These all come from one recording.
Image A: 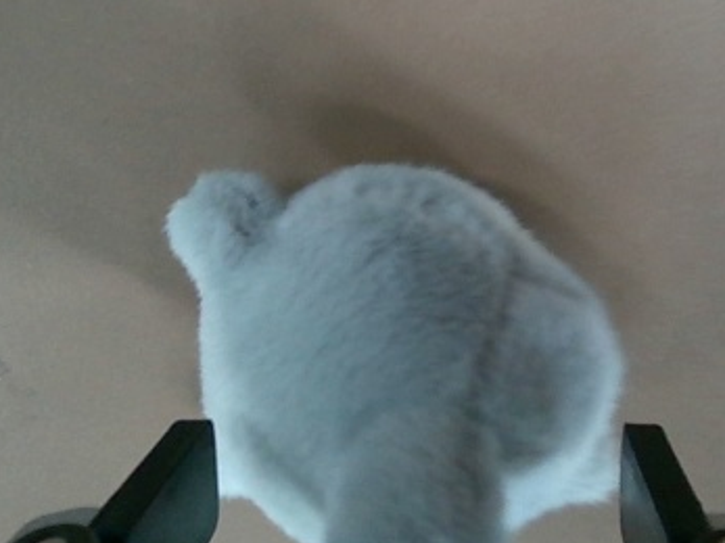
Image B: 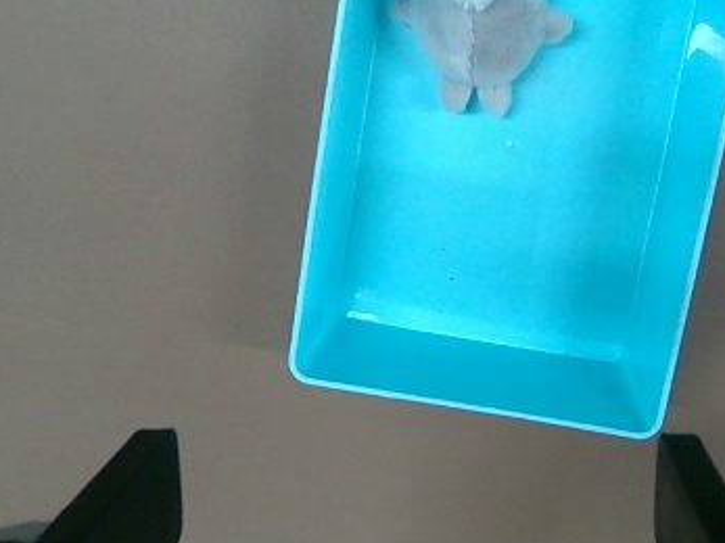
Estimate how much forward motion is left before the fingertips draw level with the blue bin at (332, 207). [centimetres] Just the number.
38.4

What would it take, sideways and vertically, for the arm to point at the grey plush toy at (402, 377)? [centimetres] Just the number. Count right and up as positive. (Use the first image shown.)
[-0.1, 3.1]

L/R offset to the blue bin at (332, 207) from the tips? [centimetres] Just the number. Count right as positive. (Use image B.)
-8.1

